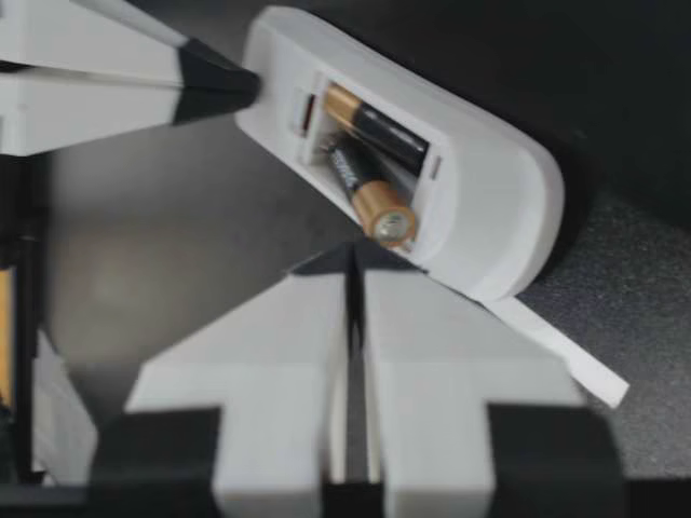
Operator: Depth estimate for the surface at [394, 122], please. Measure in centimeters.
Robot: Estimated at 20.3 centimeters.
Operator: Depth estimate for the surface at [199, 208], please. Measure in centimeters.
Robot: Estimated at 36.1 centimeters.
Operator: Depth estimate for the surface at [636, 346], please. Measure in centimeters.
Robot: Estimated at 17.4 centimeters.
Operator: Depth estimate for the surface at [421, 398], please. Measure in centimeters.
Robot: Estimated at 6.4 centimeters.
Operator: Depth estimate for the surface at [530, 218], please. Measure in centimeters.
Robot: Estimated at 18.2 centimeters.
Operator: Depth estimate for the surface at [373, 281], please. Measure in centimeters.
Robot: Estimated at 9.6 centimeters.
